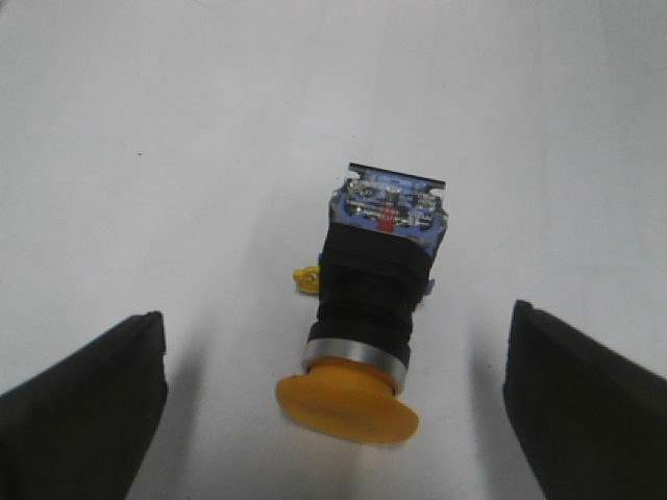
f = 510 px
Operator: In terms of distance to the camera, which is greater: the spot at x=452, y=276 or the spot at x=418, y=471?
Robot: the spot at x=452, y=276
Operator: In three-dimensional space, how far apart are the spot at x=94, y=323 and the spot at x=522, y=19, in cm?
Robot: 22.8 centimetres
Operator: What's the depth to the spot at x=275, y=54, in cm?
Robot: 23.4 centimetres
